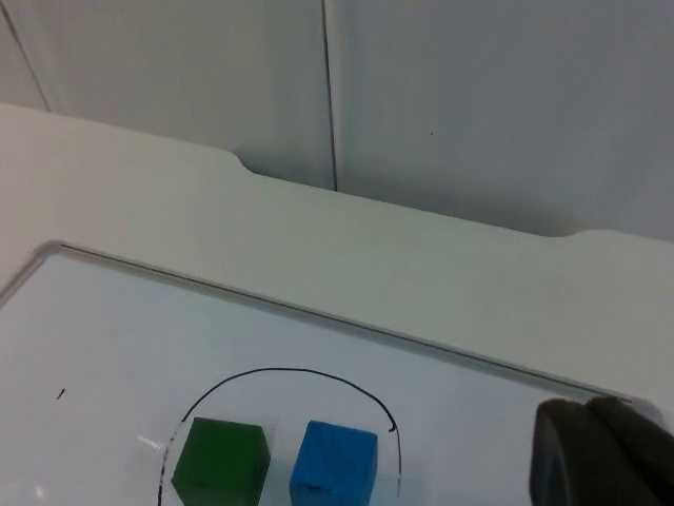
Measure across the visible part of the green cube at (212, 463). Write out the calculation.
Real size ≈ 6.4 cm
Edge pixels: (177, 459), (266, 471)
Size in the image = √((266 - 177)² + (471 - 459)²) = 90 px
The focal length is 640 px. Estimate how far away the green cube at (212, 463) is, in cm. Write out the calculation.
Distance = focal length · real size / size in the image = 640 · 6.4 / 90 = 45.5 cm
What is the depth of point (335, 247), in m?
0.649
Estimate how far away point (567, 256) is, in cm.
62.8
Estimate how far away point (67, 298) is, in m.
0.617
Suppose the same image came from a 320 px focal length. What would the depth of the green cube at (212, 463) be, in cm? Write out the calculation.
Distance = focal length · real size / size in the image = 320 · 6.4 / 90 = 22.8 cm
